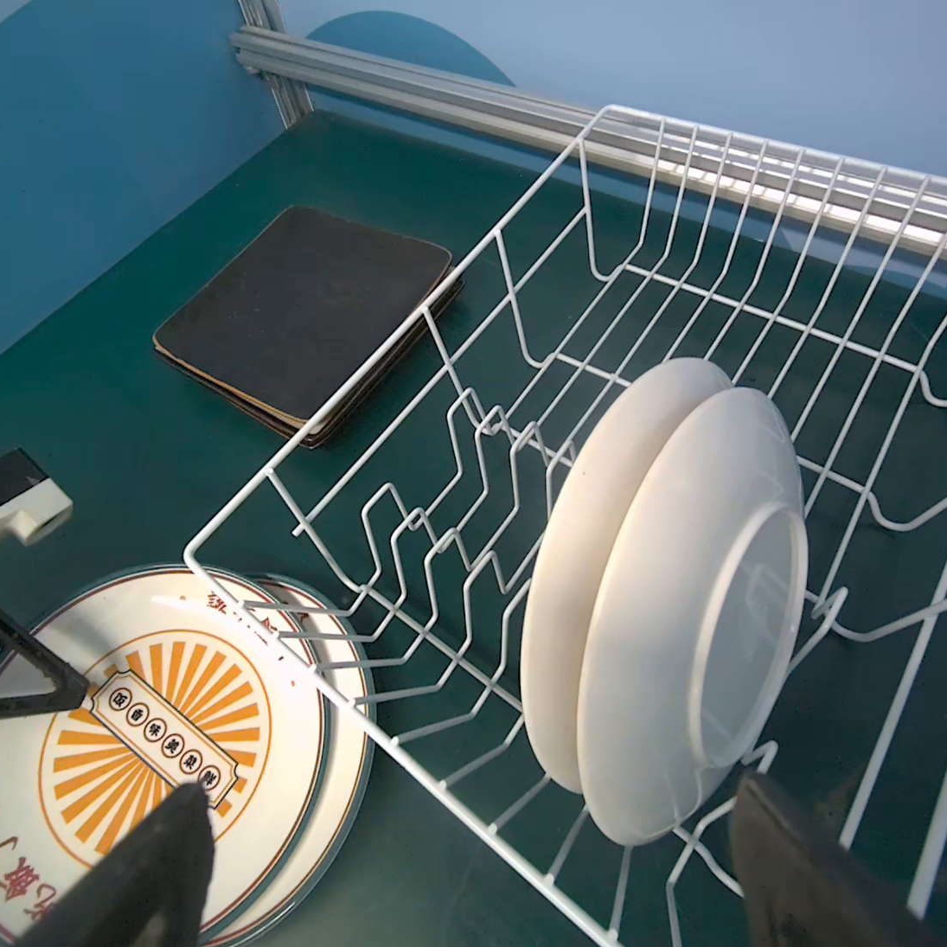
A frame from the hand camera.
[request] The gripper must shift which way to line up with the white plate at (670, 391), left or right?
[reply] Right
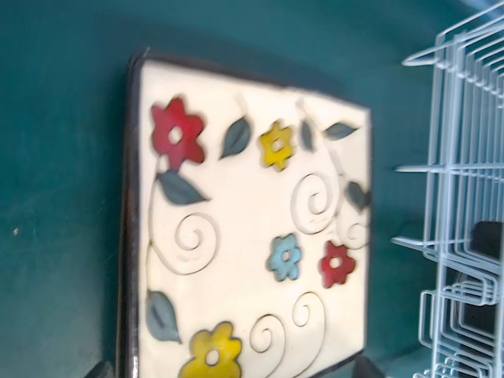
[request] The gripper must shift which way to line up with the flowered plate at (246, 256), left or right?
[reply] Right
